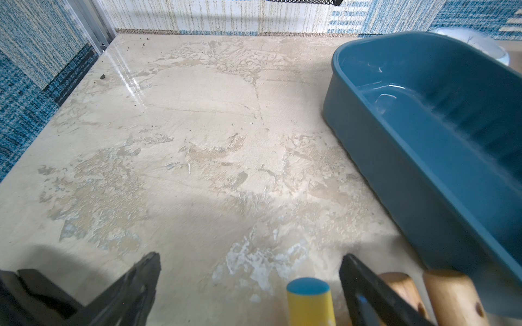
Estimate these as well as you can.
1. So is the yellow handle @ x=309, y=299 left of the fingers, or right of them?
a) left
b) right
b
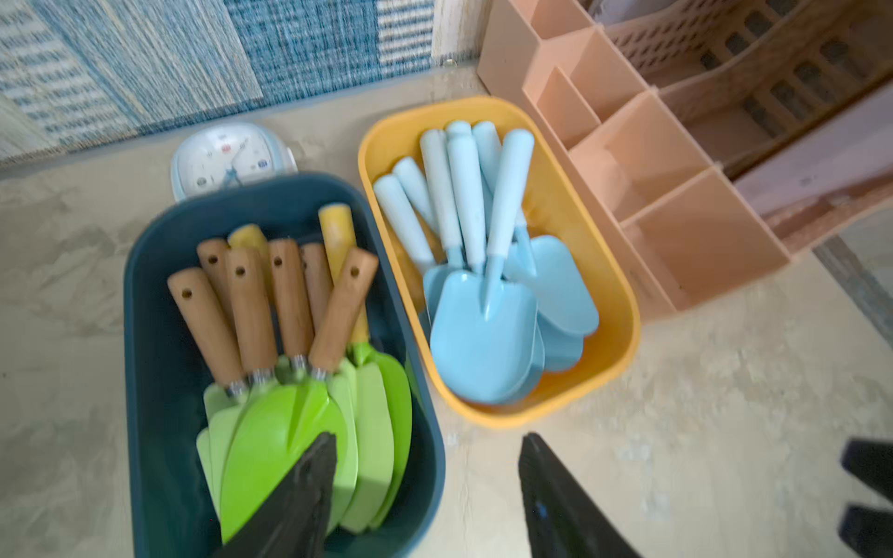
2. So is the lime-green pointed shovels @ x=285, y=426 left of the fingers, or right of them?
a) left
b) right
a
